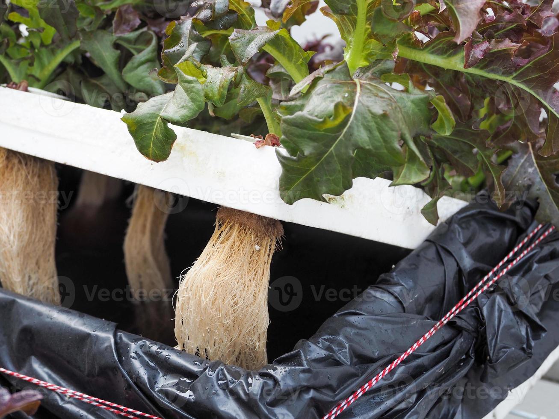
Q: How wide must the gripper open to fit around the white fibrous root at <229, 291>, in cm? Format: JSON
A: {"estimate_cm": 6.7}
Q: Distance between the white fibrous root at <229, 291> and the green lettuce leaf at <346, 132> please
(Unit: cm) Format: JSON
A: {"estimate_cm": 15.7}
